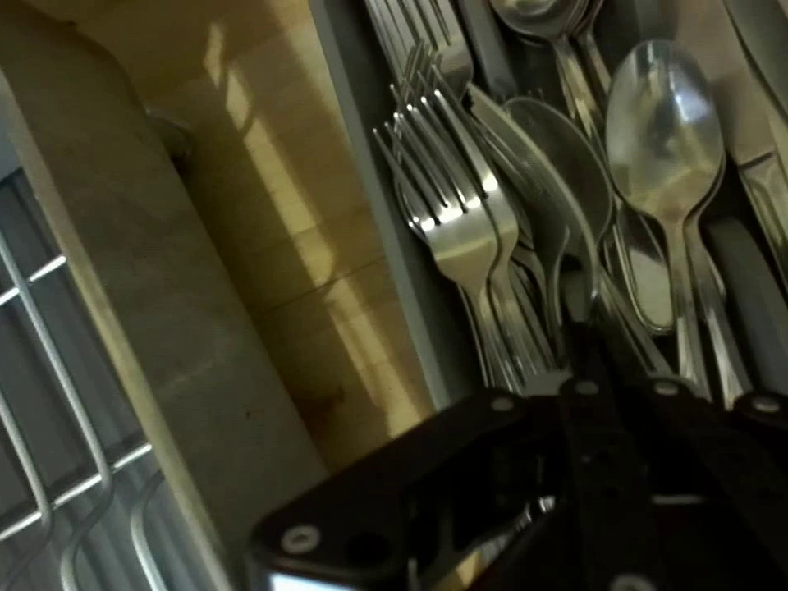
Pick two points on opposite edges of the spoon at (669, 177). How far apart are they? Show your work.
Actual size ≈ 12.8 cm
Edge pixels: (646, 42), (707, 386)
Size in the image = √((707 − 646)² + (386 − 42)²) = 349 px
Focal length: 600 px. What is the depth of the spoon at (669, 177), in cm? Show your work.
Depth = focal length × actual size ÷ size in the image = 600 × 12.8 ÷ 349 = 22.0 cm
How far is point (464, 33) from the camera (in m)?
0.251
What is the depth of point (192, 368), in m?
0.176
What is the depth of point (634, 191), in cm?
22.5
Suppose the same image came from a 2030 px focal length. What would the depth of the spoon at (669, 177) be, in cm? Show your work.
Depth = focal length × actual size ÷ size in the image = 2030 × 12.8 ÷ 349 = 74.5 cm
